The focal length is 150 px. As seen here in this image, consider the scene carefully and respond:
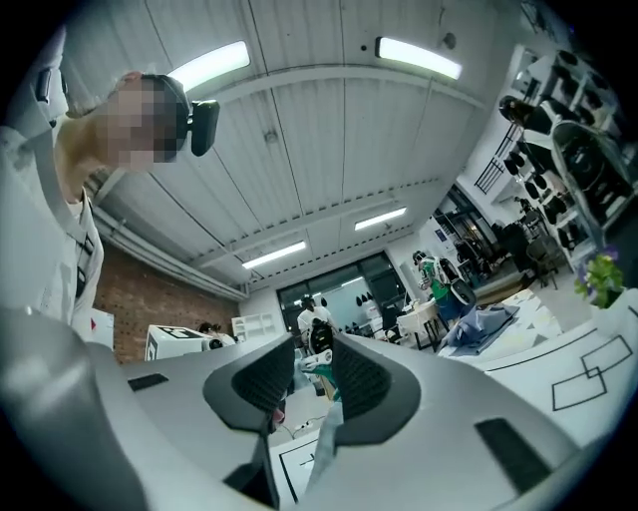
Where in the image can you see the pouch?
(325,372)

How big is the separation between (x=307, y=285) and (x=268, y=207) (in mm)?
2718

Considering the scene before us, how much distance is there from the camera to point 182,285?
221.9 cm

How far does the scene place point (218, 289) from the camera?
2.89 meters

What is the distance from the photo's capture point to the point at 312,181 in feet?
6.48

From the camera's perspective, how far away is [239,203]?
6.159 ft

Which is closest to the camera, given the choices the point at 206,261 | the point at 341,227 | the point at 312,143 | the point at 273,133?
the point at 273,133

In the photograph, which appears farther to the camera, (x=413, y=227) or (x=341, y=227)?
(x=413, y=227)

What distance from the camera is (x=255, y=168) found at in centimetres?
155.1

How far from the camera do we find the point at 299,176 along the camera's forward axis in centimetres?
184.6

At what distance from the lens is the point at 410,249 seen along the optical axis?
4.02 meters

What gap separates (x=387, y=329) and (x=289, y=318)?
2.52 metres

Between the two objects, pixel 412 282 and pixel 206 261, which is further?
pixel 412 282

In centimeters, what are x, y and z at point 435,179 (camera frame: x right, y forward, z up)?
(264.8, 257.9, 178.2)

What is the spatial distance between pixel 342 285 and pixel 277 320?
200.9cm

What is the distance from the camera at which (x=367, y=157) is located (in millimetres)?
1841

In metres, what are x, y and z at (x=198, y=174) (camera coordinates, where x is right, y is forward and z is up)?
(-1.326, 1.315, 0.969)

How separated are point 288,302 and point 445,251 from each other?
4.99 metres
